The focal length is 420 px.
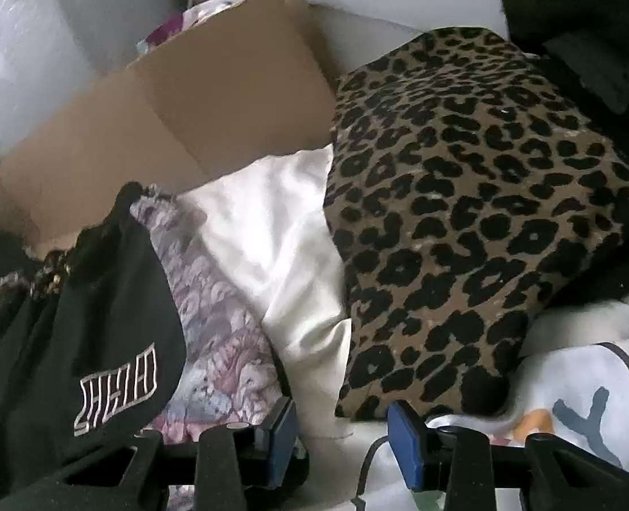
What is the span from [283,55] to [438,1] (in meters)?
0.187

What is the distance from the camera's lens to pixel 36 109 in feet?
2.161

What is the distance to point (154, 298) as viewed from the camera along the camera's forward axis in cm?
41.1

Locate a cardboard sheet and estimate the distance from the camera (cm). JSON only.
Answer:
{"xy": [194, 110], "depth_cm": 54.0}

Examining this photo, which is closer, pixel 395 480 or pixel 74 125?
pixel 395 480

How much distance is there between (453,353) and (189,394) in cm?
17.5

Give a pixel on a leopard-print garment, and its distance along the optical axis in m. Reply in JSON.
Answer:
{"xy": [468, 241], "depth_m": 0.240}

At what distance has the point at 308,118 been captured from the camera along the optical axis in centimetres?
51.2

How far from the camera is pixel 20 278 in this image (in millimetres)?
605

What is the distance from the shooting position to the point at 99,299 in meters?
0.443

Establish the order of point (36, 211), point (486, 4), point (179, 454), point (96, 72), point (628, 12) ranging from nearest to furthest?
1. point (179, 454)
2. point (628, 12)
3. point (486, 4)
4. point (96, 72)
5. point (36, 211)

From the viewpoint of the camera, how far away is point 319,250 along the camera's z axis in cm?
33.1

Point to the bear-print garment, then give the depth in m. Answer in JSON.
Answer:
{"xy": [223, 338], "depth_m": 0.302}

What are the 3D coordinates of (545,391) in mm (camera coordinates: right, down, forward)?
(118, 68, 187)

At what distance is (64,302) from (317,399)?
0.370 meters

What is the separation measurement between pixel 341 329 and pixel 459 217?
108mm

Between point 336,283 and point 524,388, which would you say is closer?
point 524,388

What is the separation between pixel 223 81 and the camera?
499 millimetres

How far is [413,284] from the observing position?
0.256 metres

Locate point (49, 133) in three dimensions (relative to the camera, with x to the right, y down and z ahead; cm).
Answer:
(-48.5, -23.5, 64.8)
